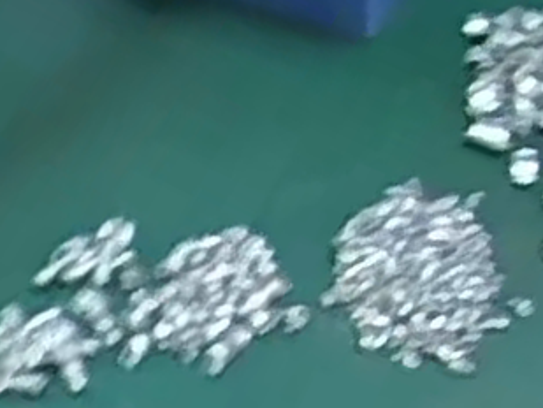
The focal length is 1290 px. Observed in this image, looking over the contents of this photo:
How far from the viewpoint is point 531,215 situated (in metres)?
0.678

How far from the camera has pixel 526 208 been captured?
681 mm

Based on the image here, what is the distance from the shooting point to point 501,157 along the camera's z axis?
714 millimetres

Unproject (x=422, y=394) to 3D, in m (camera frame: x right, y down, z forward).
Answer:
(0.071, 0.090, 0.611)

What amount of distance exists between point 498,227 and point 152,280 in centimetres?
18.0

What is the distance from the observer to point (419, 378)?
2.026 feet

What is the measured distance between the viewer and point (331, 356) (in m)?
0.629

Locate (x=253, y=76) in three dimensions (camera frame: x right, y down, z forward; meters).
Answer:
(-0.010, -0.074, 0.754)

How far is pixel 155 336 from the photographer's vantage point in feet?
2.086

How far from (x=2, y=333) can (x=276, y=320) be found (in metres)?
0.130

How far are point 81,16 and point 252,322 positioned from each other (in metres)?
0.242

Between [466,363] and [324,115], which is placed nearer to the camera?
[466,363]

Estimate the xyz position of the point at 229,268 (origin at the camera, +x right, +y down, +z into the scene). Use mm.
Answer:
(-21, 32, 653)

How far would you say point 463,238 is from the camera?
66.0 centimetres

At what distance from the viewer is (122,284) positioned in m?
0.657

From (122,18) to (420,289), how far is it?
25.3cm

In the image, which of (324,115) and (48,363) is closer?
(48,363)

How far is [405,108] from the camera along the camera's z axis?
0.730 metres

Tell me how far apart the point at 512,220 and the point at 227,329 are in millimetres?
161

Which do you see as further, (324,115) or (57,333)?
(324,115)

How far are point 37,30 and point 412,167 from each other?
0.244 metres
